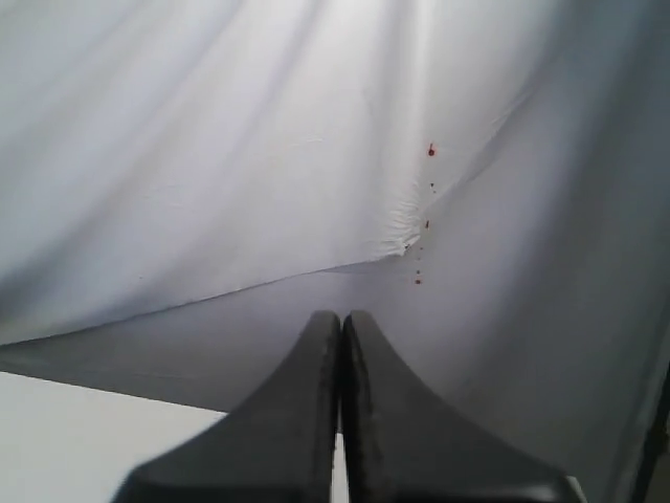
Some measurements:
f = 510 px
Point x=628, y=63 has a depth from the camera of 0.824 meters.
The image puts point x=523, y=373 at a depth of 1.013 meters.
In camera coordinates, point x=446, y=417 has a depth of 0.073 meters.
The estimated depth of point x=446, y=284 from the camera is 0.978 meters.
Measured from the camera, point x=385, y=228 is 0.940 meters away.
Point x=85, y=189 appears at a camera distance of 0.961 meters.
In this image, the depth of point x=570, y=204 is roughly 0.914 meters.
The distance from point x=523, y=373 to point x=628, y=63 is 0.583 meters.
